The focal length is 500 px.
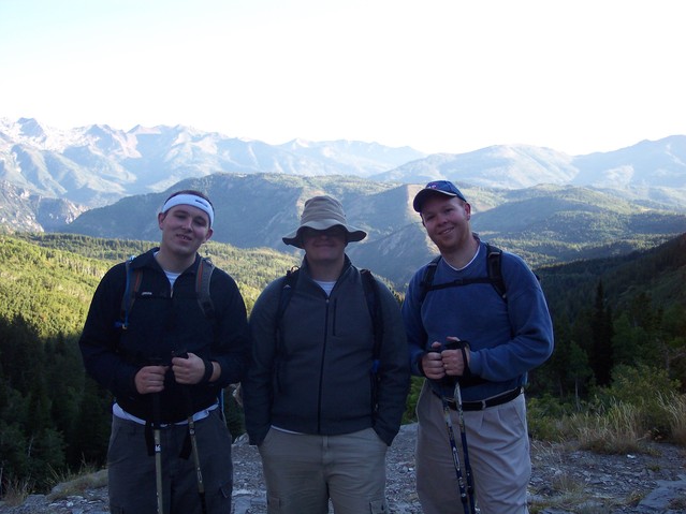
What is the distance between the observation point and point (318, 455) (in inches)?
151

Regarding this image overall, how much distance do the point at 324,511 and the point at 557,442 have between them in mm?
5583

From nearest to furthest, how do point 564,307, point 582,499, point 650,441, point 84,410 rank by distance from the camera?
1. point 582,499
2. point 650,441
3. point 84,410
4. point 564,307

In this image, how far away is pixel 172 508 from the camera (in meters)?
3.80

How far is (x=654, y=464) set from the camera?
6590 millimetres

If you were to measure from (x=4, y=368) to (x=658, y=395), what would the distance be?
68.1m

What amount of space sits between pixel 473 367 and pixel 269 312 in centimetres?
160

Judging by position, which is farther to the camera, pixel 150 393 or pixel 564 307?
pixel 564 307

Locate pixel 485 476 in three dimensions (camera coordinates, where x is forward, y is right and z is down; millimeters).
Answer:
(3692, 1058, 1632)

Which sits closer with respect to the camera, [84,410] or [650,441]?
[650,441]

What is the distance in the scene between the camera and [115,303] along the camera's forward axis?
3.69 m

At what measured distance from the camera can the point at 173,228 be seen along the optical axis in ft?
12.5

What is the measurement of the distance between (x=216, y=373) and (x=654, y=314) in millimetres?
42438

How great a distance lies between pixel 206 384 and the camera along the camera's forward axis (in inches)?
149

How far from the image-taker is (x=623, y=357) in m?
34.9

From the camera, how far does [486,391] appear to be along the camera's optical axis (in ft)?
12.1

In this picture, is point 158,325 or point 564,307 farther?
point 564,307

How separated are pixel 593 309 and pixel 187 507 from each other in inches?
1944

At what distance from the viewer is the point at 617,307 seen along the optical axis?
58.2 m

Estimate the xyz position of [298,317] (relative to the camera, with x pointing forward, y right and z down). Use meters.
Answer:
(3.89, -0.34, 0.47)

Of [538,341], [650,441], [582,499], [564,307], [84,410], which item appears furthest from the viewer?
[564,307]

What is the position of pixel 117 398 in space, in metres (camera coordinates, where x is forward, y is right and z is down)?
(3.76, -1.70, 1.07)

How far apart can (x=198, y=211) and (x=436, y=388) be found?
2.34m
